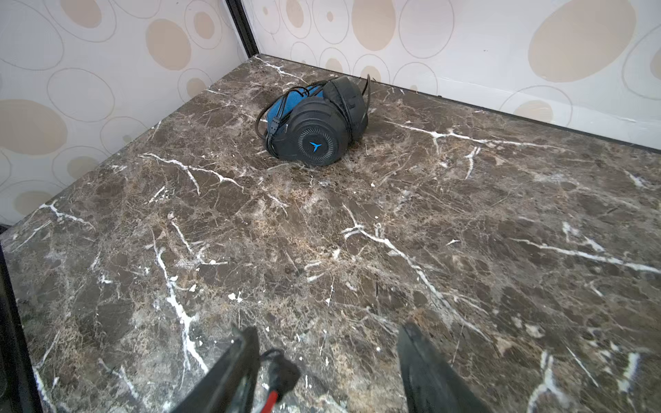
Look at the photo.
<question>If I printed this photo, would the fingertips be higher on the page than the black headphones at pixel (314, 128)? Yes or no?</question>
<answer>no</answer>
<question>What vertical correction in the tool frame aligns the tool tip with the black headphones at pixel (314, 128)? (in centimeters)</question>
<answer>up 2.6 centimeters</answer>
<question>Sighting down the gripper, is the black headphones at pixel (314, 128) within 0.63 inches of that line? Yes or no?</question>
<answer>no</answer>
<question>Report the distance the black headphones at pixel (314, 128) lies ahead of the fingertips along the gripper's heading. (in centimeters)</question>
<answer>29.1 centimeters</answer>
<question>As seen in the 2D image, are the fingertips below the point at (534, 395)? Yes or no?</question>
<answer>no</answer>
